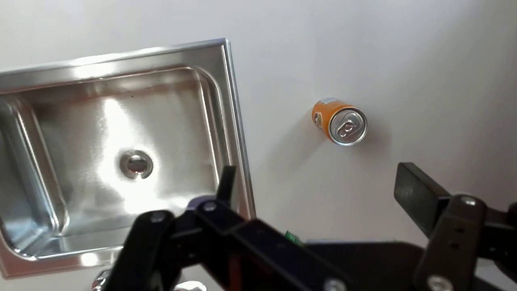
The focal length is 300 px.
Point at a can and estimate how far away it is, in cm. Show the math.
Location: (340, 119)
Edge pixels: (331, 140), (347, 103)
Apparent size = √((347 − 331)² + (140 − 103)²) = 40 px
Actual size ≈ 5.2 cm
Depth = focal length × actual size / apparent size = 300 × 5.2 / 40 = 39.0 cm
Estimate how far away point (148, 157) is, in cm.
58.4
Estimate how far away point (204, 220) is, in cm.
10.8
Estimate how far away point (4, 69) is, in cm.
45.1
